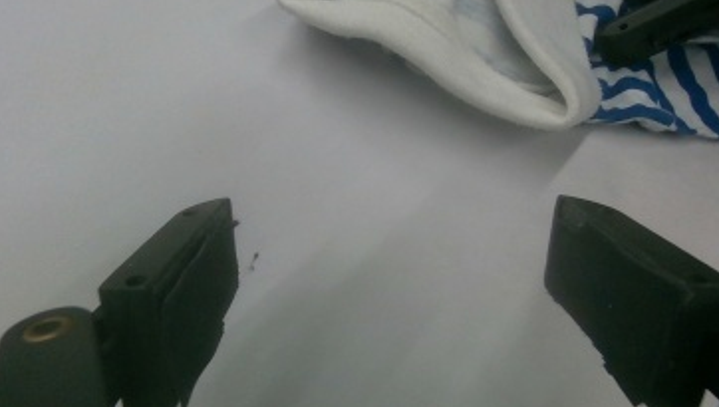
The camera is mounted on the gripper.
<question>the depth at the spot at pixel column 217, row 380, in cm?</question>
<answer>11.6 centimeters</answer>
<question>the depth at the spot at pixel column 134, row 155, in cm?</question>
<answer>15.0 centimeters</answer>
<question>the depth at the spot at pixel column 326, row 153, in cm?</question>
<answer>15.7 centimeters</answer>
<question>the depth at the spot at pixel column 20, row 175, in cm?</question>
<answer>14.3 centimeters</answer>
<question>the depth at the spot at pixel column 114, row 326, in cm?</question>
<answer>6.2 centimeters</answer>
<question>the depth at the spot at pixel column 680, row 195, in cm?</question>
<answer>15.9 centimeters</answer>
